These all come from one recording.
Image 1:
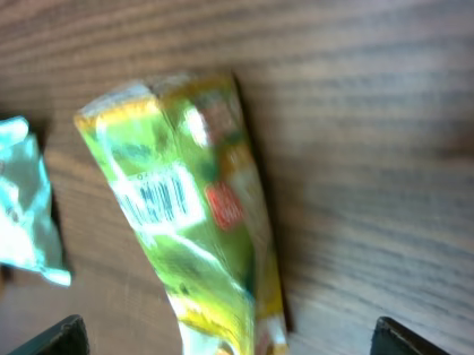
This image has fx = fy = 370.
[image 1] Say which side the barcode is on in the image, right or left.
left
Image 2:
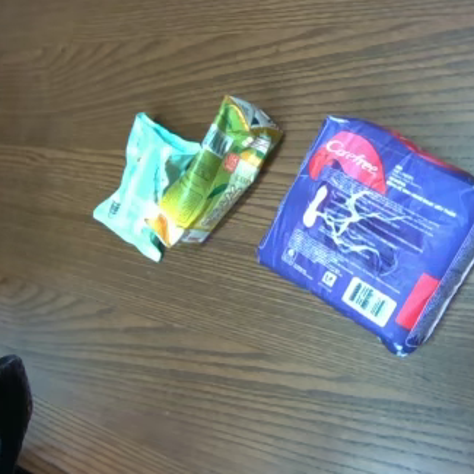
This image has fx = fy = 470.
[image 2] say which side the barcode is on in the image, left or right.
right
